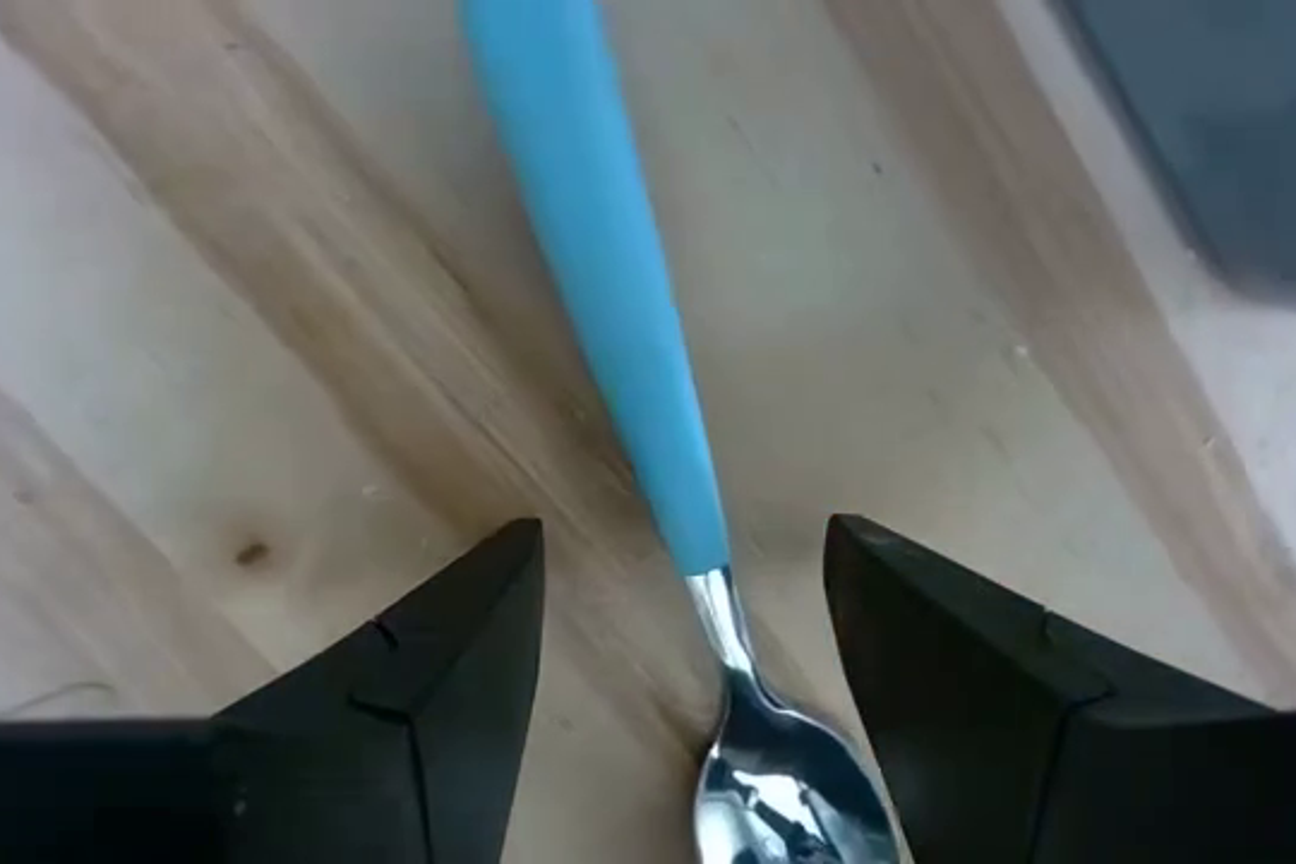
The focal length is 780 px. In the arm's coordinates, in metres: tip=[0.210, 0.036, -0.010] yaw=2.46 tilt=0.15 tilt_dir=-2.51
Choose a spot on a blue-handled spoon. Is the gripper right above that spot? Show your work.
Blue-handled spoon: at (632, 411)
Where the gripper would land: (702, 559)
Gap right in the picture: about -0.010 m
Gap up in the picture: about 0.022 m
Picture right, in the arm's axes = (cos(yaw), sin(yaw)) = (cos(2.46), sin(2.46)) = (-0.777, 0.630)
Picture up, in the arm's axes = (-sin(yaw), cos(yaw)) = (-0.630, -0.777)
Move = gap right * picture right + gap up * picture up = -0.010 * (-0.777, 0.630) + 0.022 * (-0.630, -0.777) = (-0.006, -0.023) m
Target = tip + move = (0.210, 0.036) + (-0.006, -0.023) = (0.204, 0.013) m
Length of the move = sqrt((-0.006)^2 + (-0.023)^2) = 0.024 m
Lined up (within 0.02 m)? 0.024 >= 0.02, so no
